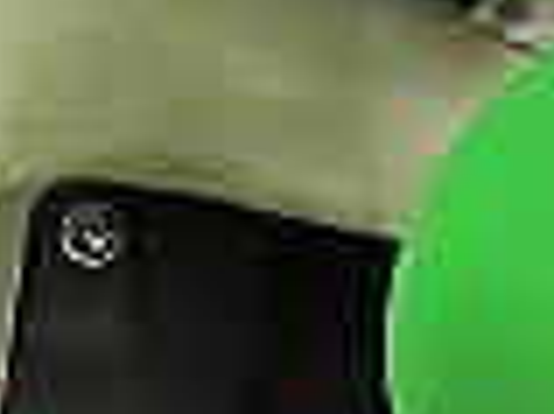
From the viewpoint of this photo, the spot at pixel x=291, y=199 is 103.0 cm away.
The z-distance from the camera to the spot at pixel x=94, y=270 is 55.3 cm.
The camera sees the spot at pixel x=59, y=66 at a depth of 87.7 cm.
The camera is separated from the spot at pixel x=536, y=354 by 10.2 cm.
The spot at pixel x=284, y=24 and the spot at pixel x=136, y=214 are 60.3 cm apart.
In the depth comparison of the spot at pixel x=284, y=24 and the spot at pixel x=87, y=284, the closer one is the spot at pixel x=87, y=284.
